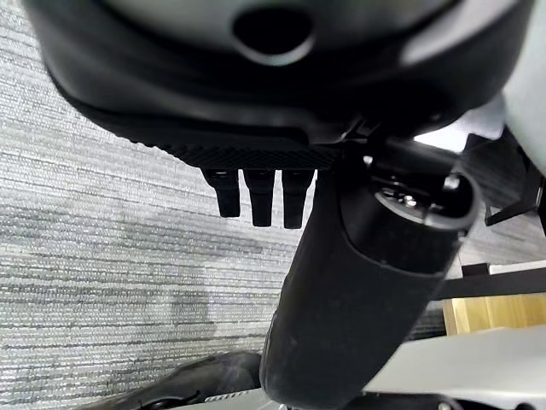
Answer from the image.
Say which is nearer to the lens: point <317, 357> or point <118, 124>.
point <118, 124>
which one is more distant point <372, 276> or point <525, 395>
point <525, 395>
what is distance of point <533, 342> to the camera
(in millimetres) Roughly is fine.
102 mm
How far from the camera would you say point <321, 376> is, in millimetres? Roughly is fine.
95 mm
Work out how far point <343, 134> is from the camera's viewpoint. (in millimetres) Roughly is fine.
62 mm
